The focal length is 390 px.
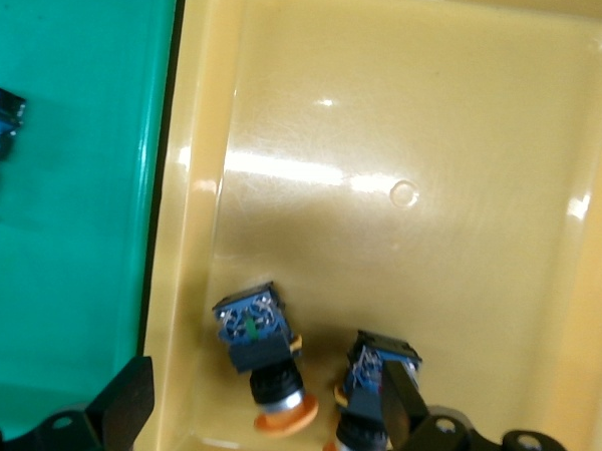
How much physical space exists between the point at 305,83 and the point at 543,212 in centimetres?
15.9

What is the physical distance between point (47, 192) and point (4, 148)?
34 millimetres

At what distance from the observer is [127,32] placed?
224 mm

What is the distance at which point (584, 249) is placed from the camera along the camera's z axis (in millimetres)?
228

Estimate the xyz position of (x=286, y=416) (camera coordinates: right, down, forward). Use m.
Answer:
(-0.008, 0.106, 0.213)

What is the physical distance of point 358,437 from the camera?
215mm

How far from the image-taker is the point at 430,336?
0.773 ft

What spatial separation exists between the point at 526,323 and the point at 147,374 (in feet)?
0.703

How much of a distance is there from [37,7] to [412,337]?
11.62 inches

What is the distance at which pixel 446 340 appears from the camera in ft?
0.773

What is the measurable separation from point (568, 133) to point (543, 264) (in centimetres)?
7.8

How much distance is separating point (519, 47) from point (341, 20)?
0.103 metres

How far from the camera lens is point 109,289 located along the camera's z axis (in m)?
0.233

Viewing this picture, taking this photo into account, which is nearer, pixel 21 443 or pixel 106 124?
pixel 21 443

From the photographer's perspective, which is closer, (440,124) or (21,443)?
(21,443)

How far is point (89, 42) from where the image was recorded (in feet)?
0.735

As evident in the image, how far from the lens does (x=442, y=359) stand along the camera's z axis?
23.7cm

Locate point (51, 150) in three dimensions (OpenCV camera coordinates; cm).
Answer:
(-14.9, -4.5, 22.8)

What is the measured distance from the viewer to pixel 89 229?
0.757 ft

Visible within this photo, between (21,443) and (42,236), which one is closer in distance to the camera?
(21,443)

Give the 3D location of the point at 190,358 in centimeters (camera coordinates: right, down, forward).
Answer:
(-6.6, 7.9, 22.9)
